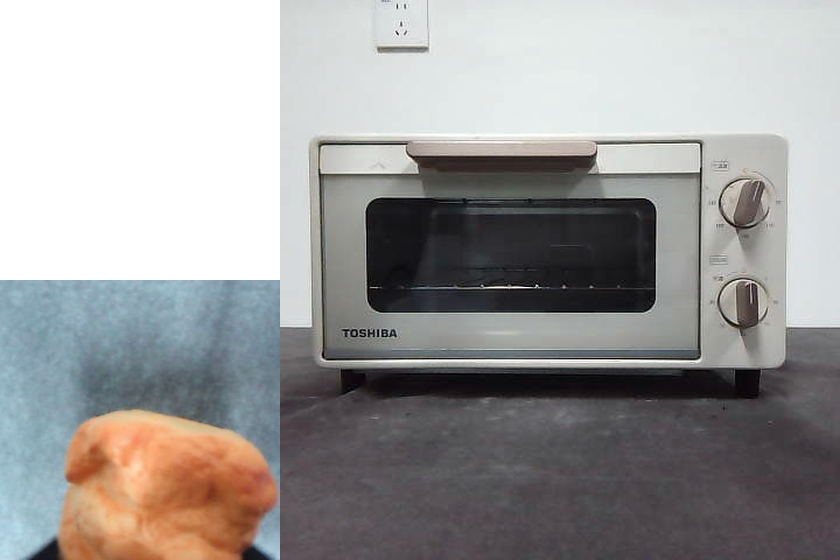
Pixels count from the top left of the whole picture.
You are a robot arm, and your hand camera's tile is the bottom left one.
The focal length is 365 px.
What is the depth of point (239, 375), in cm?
11.9
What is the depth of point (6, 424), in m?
0.13
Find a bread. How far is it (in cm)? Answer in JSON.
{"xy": [161, 516], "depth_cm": 7.6}
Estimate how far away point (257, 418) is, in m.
0.12
